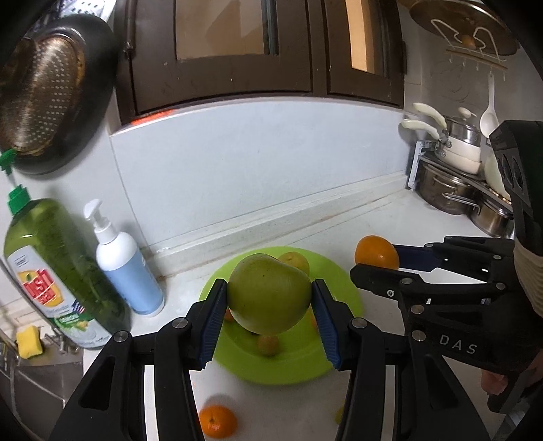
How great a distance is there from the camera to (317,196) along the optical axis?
1.372 ft

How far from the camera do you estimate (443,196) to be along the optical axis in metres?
0.433

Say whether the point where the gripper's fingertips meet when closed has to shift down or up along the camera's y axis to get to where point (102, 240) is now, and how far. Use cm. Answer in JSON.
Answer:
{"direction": "up", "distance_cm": 2.3}

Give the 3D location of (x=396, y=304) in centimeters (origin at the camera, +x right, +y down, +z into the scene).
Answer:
(19.3, 11.2, 25.8)

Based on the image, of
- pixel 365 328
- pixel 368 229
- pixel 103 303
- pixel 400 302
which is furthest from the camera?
pixel 368 229

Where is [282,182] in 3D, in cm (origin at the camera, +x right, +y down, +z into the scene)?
(2.3, -8.5, 36.6)

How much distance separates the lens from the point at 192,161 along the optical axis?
27.3cm

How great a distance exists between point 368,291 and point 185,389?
0.302m

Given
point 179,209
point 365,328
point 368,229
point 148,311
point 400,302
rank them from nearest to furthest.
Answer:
point 365,328, point 400,302, point 148,311, point 179,209, point 368,229

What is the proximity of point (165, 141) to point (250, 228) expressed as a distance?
205mm

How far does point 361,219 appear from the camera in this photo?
0.441 metres

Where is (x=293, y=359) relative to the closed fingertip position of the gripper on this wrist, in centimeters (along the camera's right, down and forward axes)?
(2.8, 11.3, 7.5)

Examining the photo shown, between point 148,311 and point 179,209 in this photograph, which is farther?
point 179,209

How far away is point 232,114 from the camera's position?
0.263m

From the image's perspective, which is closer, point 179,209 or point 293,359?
point 293,359

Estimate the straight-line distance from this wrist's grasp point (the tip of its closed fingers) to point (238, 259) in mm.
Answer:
211

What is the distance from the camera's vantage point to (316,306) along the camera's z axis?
0.101 metres

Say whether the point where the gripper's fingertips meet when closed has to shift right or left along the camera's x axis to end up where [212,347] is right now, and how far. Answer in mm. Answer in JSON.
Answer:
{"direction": "left", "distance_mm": 24}

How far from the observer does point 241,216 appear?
0.361 m

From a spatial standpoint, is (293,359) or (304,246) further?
(304,246)

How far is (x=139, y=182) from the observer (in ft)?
0.812

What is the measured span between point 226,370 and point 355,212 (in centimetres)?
42.2

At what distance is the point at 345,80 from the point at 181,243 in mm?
497

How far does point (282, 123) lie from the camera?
0.998 feet

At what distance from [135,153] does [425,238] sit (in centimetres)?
56.3

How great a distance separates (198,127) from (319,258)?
0.268m

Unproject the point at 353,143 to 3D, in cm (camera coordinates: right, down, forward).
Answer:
(18.0, -18.6, 39.5)
